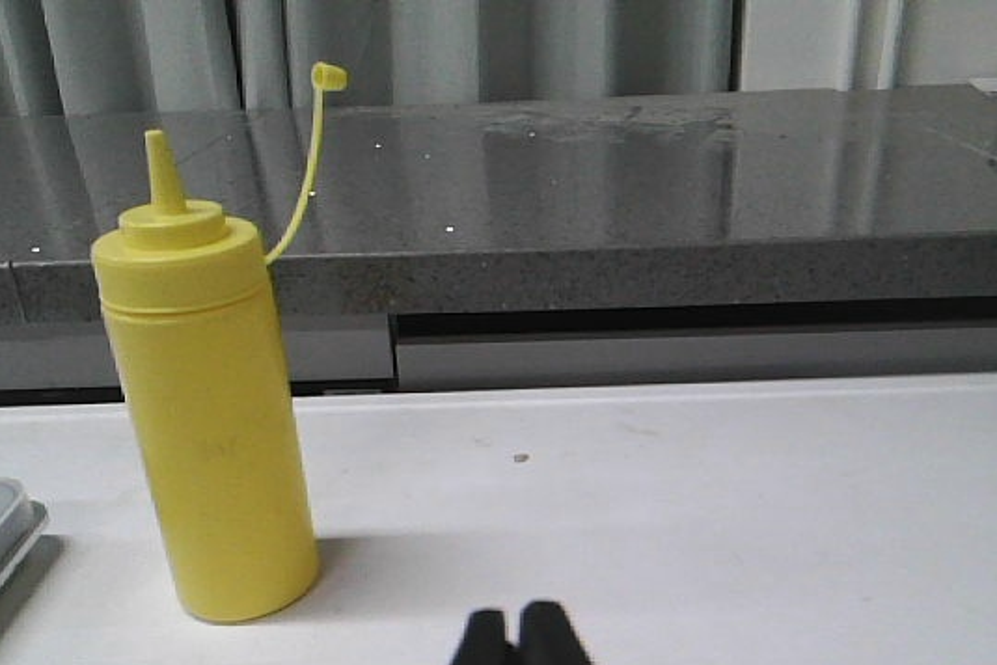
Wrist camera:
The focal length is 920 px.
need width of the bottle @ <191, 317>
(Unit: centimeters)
5.9 centimeters
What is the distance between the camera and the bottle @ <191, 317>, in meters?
0.331 meters
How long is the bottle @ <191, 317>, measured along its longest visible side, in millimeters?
201 millimeters
